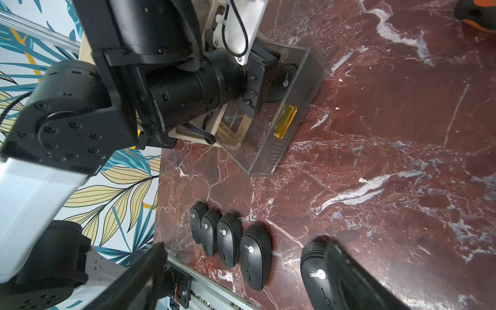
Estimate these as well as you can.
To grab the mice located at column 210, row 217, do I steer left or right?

left

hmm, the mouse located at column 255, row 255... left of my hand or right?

right

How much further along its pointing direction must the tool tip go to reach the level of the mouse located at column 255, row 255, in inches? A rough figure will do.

approx. 5 in

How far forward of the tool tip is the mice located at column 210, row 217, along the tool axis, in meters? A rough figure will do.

approx. 0.23 m

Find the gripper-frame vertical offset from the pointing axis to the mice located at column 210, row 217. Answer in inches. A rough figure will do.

down: 9 in

